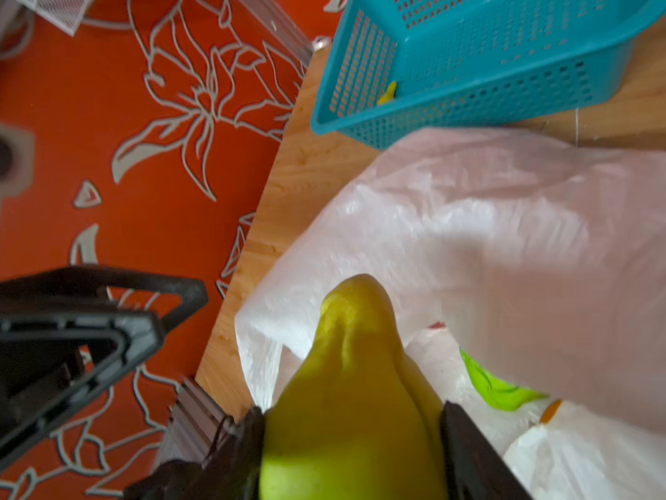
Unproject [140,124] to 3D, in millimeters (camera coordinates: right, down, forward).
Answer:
(-333, -206, 572)

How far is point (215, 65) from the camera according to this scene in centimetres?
64.6

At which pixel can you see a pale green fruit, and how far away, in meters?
(356, 339), 0.103 meters

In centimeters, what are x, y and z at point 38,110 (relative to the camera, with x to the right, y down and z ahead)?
(-42.6, -19.0, 48.7)

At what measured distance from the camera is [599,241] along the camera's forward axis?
140 millimetres

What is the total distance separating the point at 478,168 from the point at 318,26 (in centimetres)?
65.7

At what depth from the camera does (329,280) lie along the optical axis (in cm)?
21.9

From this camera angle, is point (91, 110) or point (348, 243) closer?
point (348, 243)

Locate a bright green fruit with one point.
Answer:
(496, 387)

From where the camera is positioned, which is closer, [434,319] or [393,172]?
[434,319]

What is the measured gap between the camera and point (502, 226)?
16.0cm

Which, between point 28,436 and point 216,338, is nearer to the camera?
point 28,436

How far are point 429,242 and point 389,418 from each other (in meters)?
0.126

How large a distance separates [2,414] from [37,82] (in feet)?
1.795

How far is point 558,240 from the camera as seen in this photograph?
0.146 meters

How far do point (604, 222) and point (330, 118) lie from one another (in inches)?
13.86

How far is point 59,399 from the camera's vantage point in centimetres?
12.7

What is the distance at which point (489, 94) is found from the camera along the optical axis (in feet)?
0.923

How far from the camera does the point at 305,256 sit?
22.9 cm
